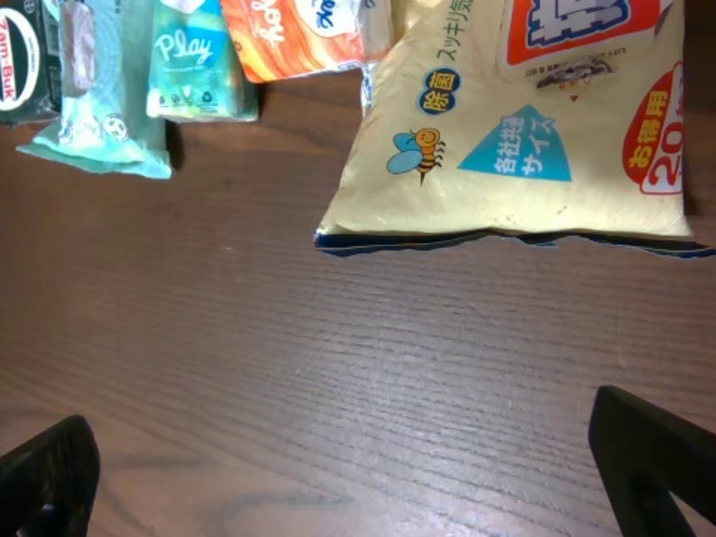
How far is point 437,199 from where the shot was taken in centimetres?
14.9

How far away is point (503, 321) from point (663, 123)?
0.103 metres

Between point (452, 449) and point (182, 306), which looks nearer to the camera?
point (452, 449)

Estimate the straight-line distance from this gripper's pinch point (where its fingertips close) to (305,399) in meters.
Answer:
0.167

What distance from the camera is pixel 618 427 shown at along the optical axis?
88 mm

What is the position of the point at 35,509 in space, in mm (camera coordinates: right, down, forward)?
(-51, 38, 73)

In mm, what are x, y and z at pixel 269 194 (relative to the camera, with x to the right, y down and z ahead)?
(-46, -38, 247)

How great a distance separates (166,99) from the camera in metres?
0.222

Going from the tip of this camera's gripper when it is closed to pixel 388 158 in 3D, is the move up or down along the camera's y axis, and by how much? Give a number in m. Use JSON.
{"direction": "up", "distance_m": 0.069}

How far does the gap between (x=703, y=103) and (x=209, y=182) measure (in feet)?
0.724

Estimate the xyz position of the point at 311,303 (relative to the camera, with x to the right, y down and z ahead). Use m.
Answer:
(-0.025, 0.018, 0.248)

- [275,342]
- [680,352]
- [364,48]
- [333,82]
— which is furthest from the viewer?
[275,342]

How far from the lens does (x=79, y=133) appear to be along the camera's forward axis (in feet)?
0.772

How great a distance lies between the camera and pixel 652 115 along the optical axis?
14.1 cm

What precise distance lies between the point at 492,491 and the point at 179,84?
240 millimetres

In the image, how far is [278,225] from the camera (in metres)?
0.248

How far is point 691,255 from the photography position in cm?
17.2

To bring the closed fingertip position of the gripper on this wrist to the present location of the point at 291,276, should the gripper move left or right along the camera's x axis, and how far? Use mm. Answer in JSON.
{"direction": "left", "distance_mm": 29}

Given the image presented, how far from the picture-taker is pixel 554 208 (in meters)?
0.152

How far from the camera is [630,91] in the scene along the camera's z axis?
13.8cm

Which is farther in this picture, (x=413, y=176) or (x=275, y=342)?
(x=275, y=342)

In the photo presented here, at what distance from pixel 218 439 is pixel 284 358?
7.0 centimetres

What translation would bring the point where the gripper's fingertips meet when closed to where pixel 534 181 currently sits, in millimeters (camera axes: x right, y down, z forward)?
(58, -60, 50)

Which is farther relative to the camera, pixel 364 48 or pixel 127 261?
pixel 127 261

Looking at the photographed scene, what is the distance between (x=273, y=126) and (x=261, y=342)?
0.114 meters

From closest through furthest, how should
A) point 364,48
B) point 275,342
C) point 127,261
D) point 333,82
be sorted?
1. point 364,48
2. point 333,82
3. point 275,342
4. point 127,261

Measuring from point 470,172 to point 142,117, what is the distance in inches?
6.92
